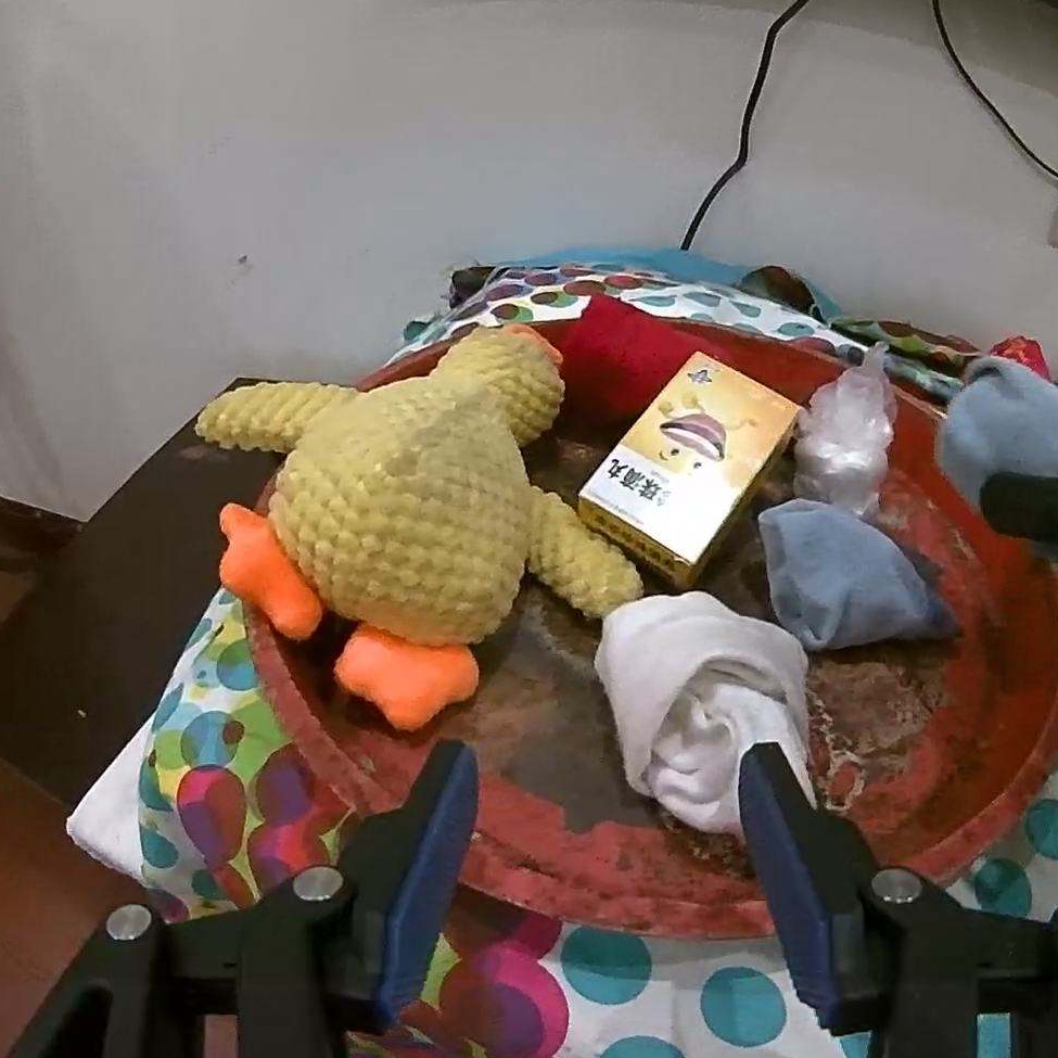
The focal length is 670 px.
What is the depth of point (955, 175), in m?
0.382
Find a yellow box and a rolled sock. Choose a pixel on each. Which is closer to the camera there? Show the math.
Yellow box: pixel (689, 469), depth ≈ 24.6 cm
Rolled sock: pixel (705, 696), depth ≈ 17.3 cm
Comparison: 17.3 < 24.6
Answer: rolled sock
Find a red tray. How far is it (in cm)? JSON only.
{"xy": [998, 782], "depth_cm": 17.3}
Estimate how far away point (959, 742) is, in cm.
21.4
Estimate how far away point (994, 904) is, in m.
0.170
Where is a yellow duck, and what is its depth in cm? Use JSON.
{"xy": [400, 500], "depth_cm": 18.0}
